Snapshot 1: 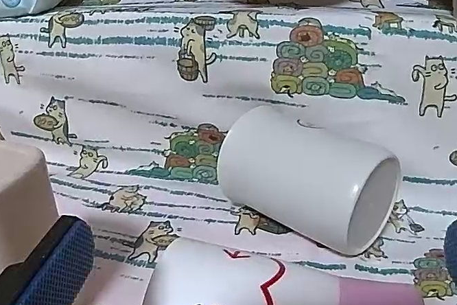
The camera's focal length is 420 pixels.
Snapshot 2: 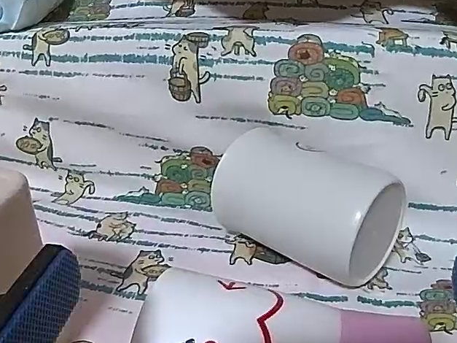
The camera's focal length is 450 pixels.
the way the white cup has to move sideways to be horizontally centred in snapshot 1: left.
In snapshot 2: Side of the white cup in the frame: right.
